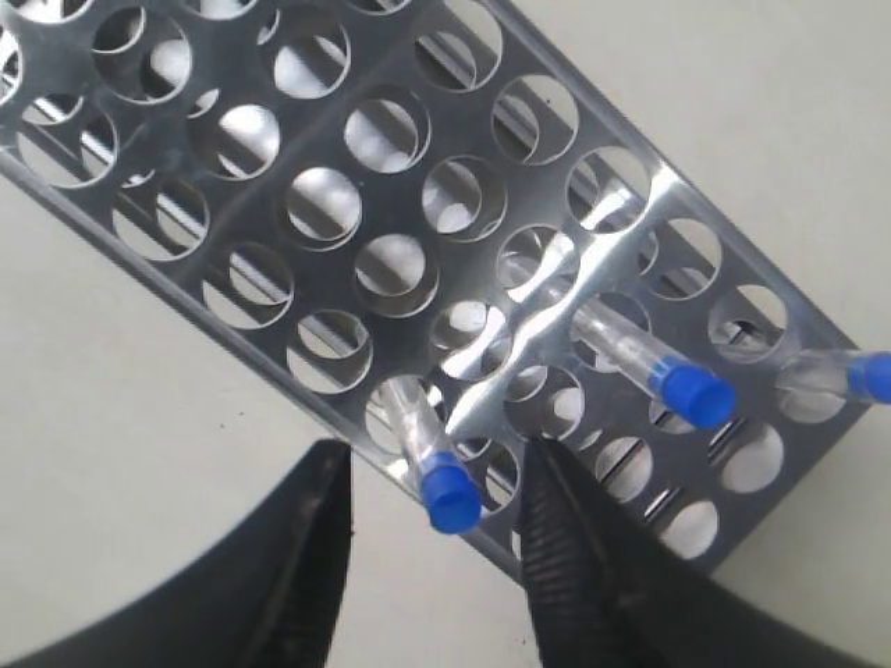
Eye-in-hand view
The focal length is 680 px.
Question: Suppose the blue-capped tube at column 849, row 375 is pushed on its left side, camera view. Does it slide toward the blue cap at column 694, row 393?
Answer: no

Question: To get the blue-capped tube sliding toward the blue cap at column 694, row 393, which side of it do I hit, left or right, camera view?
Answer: right

